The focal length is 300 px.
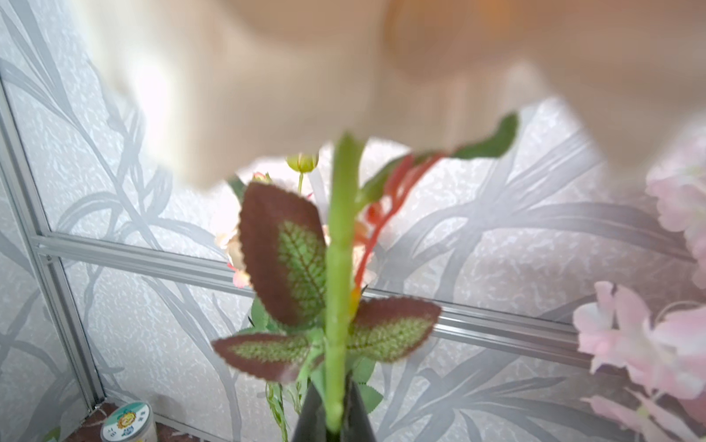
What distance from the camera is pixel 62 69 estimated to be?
43.2 centimetres

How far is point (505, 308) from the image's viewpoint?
398 mm

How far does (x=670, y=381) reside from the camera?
0.415 ft

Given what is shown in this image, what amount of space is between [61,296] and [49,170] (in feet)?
0.85

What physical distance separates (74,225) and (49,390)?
36.9 cm

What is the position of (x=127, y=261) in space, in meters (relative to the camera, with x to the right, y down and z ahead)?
(-0.399, 0.067, 0.492)

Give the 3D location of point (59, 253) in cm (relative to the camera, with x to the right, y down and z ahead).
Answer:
(-55.3, 5.8, 51.4)

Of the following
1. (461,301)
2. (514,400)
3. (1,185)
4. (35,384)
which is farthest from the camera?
(35,384)

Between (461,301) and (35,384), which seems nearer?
(461,301)

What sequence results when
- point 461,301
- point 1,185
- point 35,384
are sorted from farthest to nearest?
point 35,384
point 1,185
point 461,301

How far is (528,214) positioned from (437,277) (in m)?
0.13

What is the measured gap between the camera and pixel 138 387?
0.65 metres

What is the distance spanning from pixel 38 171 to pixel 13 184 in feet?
0.14

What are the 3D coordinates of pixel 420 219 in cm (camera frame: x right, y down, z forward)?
(8.4, -0.2, 38.7)

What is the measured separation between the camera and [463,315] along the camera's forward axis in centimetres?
38.5

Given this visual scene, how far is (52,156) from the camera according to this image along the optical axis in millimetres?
494

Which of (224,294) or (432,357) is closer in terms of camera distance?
(432,357)

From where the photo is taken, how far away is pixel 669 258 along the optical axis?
34.0 cm

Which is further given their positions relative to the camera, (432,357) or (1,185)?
(1,185)

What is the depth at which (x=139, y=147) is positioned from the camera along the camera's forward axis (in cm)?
44.9

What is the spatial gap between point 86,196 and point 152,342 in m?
0.30

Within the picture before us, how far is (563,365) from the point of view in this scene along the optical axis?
40.7 centimetres

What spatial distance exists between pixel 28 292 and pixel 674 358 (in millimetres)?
893
